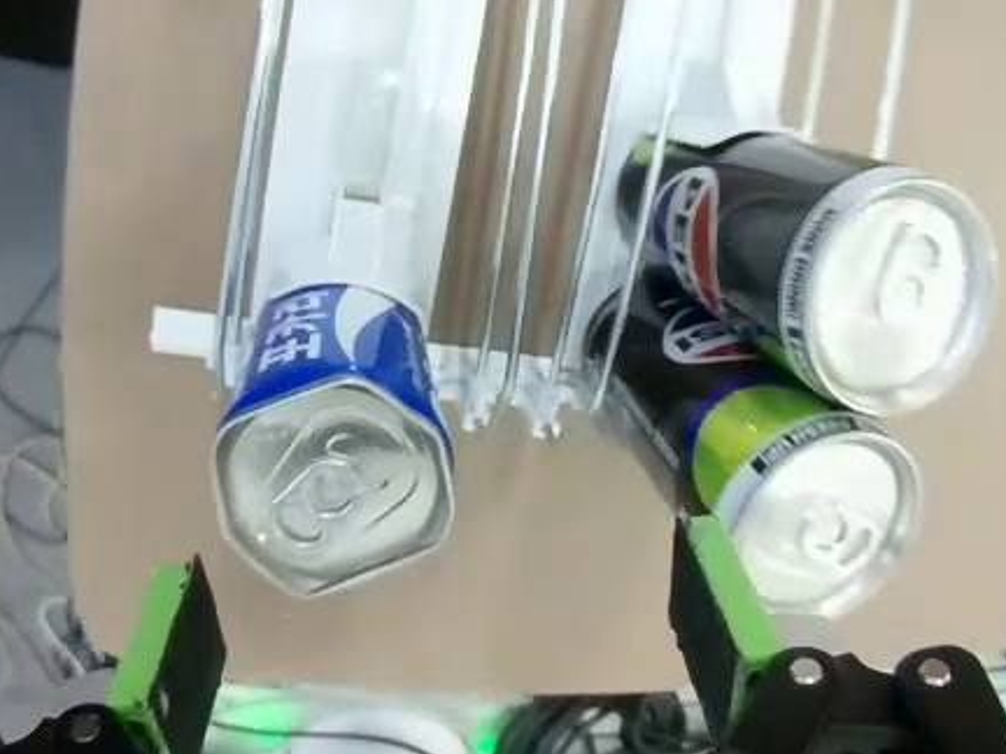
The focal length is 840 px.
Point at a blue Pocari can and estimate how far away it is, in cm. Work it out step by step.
Pixel: (334, 436)
Edges: (214, 463), (439, 409)
Apparent size = √((439 − 214)² + (463 − 409)²) = 231 px
Physical size ≈ 4.8 cm
Distance = focal length × physical size ÷ apparent size = 840 × 4.8 ÷ 231 = 17.5 cm
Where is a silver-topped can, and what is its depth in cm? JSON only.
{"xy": [855, 261], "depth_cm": 16.4}
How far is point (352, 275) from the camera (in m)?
0.252
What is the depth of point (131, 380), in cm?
31.2
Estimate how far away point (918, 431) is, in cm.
34.8
